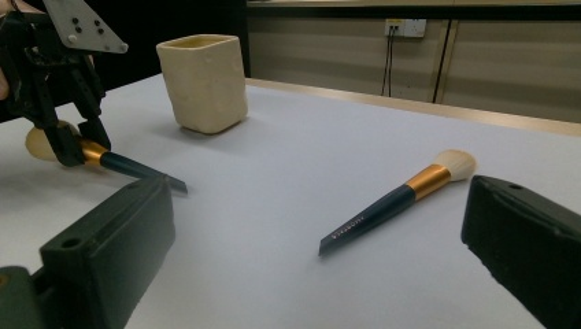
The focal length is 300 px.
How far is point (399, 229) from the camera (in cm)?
22.6
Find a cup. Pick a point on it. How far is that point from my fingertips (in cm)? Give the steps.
Where the fingertips would meet: at (313, 181), depth ~ 11.2 cm
Cup: at (200, 58), depth ~ 33.0 cm
Ahead = object depth - fingertip depth = 33.0 - 11.2 = 21.8 cm
Right of the fingertips ~ -10.8 cm
Down from the fingertips ~ -12.4 cm
Distance = sqrt(ahead**2 + right**2 + down**2) = sqrt(21.8**2 + (-10.8)**2 + (-12.4)**2) = 27.3 cm
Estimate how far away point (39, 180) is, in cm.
31.6
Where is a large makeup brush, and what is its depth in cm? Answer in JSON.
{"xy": [99, 156], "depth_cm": 29.9}
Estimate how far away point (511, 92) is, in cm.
124.0
